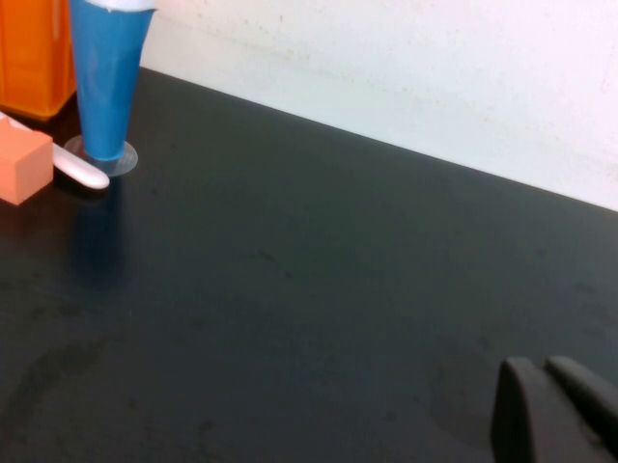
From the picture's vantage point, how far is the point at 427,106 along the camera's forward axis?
576 millimetres

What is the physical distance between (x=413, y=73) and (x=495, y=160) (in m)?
0.13

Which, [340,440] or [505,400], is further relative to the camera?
[340,440]

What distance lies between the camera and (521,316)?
46.2cm

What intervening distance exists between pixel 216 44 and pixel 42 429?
391mm

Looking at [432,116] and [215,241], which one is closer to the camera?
[215,241]

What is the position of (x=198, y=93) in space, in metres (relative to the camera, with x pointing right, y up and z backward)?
(-0.104, 0.144, -0.560)

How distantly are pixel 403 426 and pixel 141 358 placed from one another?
161 millimetres

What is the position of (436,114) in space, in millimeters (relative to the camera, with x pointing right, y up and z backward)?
(128, 128, -580)

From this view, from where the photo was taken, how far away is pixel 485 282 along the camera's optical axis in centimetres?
47.9

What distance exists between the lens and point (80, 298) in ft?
1.17

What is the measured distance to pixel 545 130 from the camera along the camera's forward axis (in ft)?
1.90

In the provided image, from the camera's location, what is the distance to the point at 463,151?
1.983ft

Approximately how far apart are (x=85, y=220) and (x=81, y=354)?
0.362ft

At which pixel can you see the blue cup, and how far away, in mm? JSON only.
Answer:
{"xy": [109, 78], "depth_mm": 402}

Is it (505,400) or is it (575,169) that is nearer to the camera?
(505,400)

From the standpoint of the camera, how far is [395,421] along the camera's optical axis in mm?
358

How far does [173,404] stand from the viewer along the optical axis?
32.4 centimetres
